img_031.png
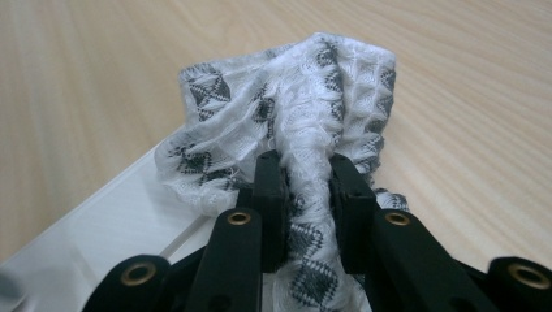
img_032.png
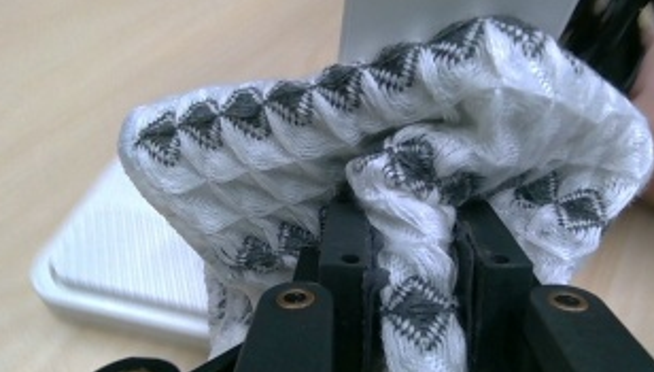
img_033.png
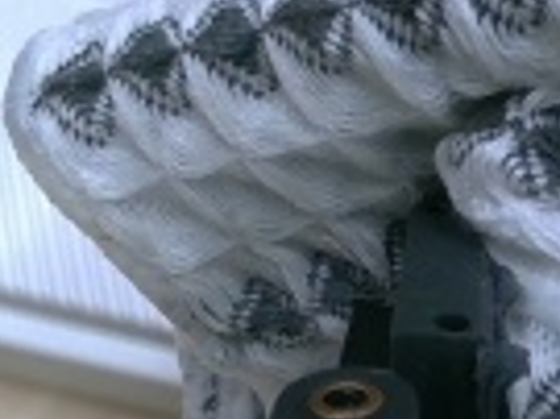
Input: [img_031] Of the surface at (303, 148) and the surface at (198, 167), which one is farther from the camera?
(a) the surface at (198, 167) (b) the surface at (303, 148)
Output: (a)
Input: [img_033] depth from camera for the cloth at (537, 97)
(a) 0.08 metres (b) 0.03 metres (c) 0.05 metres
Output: (a)
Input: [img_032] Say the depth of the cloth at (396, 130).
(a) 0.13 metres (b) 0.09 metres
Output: (b)
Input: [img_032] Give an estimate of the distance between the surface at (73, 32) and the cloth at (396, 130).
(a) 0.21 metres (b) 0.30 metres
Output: (b)
